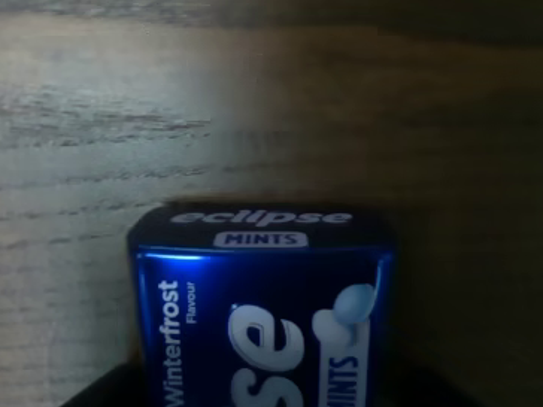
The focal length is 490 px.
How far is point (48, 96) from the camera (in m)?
0.082
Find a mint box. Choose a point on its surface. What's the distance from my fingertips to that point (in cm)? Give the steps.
Where the fingertips would meet: at (280, 363), depth ≈ 9.9 cm
Mint box: at (264, 331), depth ≈ 7.0 cm
Ahead = object depth - fingertip depth = 7.0 - 9.9 = -2.9 cm
Right of the fingertips ≈ -0.2 cm
Down from the fingertips ≈ -1.3 cm
Straight-line distance = √(ahead² + right² + down²) = √((-2.9)² + (-0.2)² + (-1.3)²) = 3.2 cm
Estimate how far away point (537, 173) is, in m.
0.088
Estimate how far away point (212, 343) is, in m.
0.071
